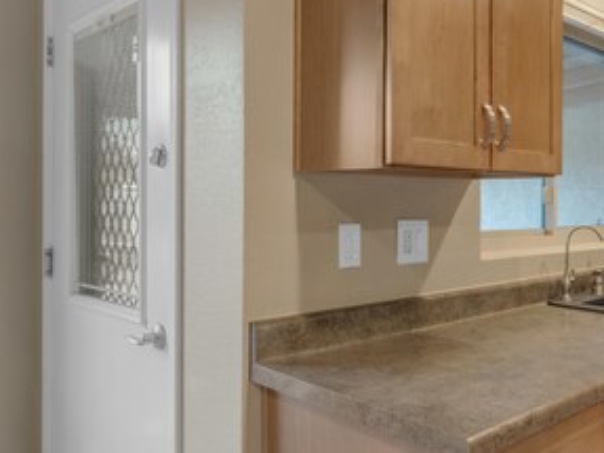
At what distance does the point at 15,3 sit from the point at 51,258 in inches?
37.1

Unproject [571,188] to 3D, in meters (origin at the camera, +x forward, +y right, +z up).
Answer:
(2.61, 1.21, 0.17)

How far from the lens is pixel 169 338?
1728mm

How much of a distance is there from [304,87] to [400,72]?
29cm

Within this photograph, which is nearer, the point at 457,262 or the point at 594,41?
the point at 457,262

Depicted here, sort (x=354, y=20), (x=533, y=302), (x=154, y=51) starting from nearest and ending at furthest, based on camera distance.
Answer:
1. (x=354, y=20)
2. (x=154, y=51)
3. (x=533, y=302)

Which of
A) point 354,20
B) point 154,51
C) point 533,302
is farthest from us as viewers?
point 533,302

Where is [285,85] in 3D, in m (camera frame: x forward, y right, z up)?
(1.50, -0.03, 0.34)

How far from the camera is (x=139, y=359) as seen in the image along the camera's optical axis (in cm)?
190

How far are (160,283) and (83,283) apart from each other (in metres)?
0.64

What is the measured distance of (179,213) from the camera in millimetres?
1685

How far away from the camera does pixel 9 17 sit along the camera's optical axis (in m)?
2.49

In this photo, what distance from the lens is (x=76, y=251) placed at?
2326 mm

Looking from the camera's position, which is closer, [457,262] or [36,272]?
[457,262]

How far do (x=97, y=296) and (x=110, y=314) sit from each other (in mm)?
168

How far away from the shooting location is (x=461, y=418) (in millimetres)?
1070

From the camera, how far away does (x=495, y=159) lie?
4.85ft

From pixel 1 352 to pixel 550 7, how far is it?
2244mm

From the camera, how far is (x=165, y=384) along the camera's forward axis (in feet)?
5.79

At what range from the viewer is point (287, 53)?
150 centimetres

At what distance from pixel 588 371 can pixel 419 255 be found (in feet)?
2.04

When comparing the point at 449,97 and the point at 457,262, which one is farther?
the point at 457,262

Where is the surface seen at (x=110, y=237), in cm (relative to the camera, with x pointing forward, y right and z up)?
(212, -58, -3)
